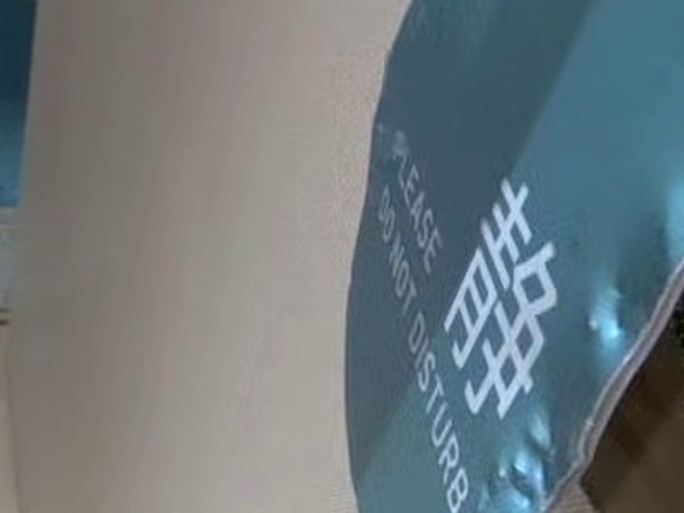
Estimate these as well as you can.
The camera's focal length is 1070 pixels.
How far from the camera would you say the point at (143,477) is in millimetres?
~551 millimeters
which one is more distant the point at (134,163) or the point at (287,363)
the point at (134,163)
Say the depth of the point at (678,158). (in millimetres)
~112 millimeters
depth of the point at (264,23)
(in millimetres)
~383 millimeters
